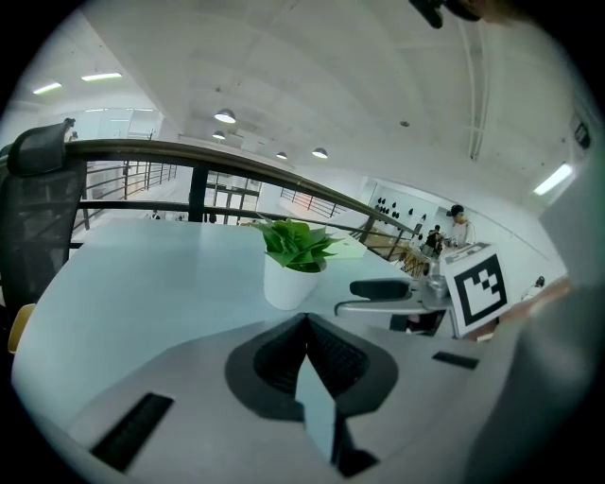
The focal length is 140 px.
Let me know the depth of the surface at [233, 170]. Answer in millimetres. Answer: 494 mm.
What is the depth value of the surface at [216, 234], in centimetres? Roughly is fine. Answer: Approximately 42 cm.
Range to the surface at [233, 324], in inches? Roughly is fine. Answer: 7 in, roughly.
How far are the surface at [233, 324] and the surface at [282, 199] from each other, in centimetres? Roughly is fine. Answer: ~831 cm
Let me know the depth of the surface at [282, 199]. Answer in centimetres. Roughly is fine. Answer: 801 cm or so.
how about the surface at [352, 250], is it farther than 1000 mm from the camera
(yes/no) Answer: no
